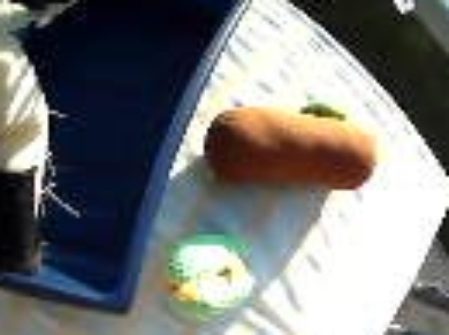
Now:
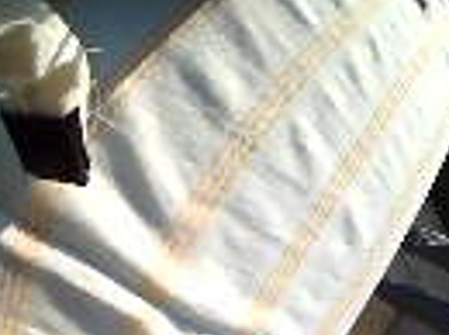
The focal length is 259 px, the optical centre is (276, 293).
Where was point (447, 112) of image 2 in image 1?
[420, 235]
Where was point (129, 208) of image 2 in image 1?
[288, 304]
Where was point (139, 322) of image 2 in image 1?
out of view
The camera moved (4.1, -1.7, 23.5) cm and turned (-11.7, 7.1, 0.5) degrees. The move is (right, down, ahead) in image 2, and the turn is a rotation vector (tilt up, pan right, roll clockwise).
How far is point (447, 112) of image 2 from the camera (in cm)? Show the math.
In image 1: (420, 235)
Lens distortion: too large to triangulate
Depth by eye ≈ 18.8 cm
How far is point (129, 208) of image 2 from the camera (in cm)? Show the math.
In image 1: (288, 304)
Lens distortion: too large to triangulate
Depth by eye ≈ 10.6 cm
